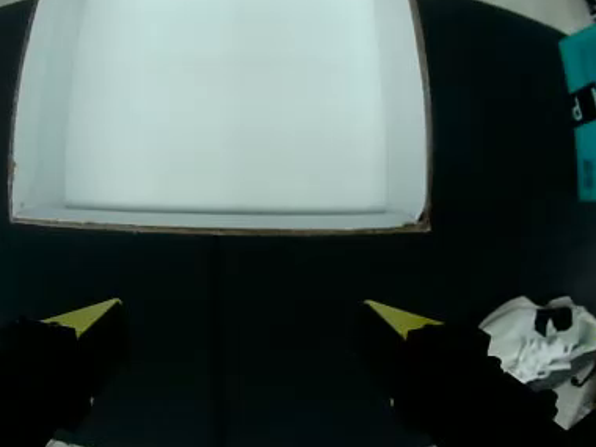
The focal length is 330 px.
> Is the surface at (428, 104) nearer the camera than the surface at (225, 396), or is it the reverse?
The surface at (428, 104)
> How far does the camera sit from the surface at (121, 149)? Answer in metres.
0.316 m
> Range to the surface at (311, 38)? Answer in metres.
0.334 m
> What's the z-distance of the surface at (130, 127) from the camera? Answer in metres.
0.315 m
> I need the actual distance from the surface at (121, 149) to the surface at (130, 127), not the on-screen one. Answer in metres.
0.027 m
